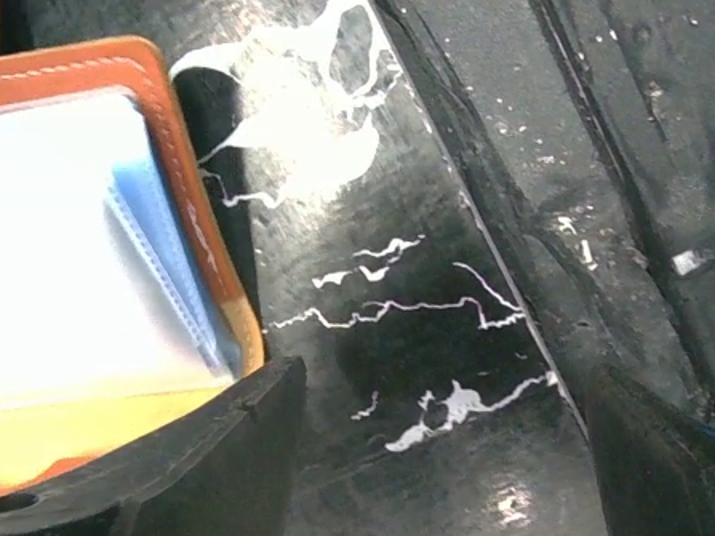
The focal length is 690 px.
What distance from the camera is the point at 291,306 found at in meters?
0.167

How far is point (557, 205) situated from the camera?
15.8 cm

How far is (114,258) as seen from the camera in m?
0.138

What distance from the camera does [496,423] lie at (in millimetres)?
164

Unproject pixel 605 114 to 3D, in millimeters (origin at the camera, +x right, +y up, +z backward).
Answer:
(56, 35, -151)

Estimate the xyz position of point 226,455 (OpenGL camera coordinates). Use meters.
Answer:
(-0.018, -0.027, -0.102)

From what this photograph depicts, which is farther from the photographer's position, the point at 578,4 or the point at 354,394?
the point at 354,394

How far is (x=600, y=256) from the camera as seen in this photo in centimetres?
15.9

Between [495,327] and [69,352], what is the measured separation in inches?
3.59

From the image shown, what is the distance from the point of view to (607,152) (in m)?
0.154

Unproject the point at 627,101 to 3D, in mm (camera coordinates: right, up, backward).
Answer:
(61, 37, -149)

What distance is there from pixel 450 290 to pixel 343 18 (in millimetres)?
64

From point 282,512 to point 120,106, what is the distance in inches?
3.22

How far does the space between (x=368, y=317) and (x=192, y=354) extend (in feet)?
0.131

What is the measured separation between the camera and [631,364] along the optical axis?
0.162m

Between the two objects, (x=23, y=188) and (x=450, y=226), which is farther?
(x=450, y=226)

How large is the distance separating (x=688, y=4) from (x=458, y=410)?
105 mm

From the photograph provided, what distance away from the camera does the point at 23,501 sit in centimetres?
7.9

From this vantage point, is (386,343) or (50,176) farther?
(386,343)

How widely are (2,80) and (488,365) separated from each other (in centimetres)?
11.4

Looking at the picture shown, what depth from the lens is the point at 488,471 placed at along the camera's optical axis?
0.166m
